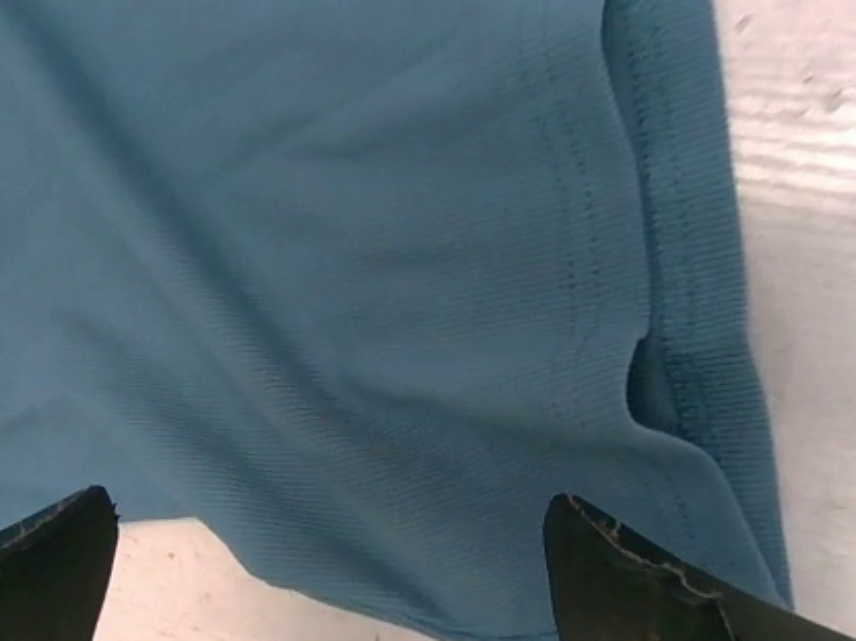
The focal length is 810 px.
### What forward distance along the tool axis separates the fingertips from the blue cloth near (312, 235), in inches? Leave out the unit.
3.3

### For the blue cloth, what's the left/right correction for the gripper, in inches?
0.3 left

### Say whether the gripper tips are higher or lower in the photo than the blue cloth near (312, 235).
lower

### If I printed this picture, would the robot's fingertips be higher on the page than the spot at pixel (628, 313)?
no

